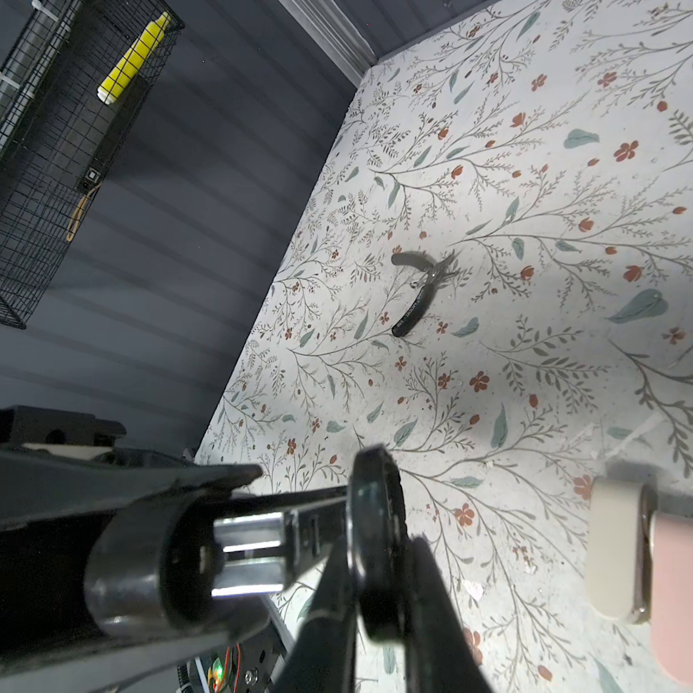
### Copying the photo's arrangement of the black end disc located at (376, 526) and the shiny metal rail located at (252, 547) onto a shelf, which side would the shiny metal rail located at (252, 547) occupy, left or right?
left

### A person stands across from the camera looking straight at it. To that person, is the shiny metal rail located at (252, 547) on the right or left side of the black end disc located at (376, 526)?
right

